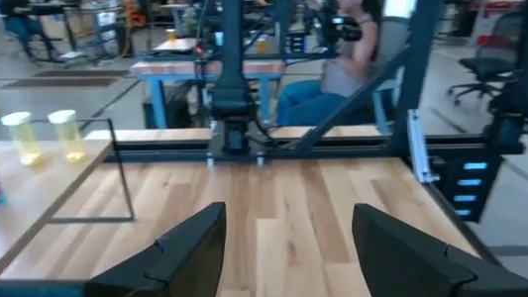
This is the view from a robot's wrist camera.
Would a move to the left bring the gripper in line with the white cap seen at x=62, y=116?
Yes.

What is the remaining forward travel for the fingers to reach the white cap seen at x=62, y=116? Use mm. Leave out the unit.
280

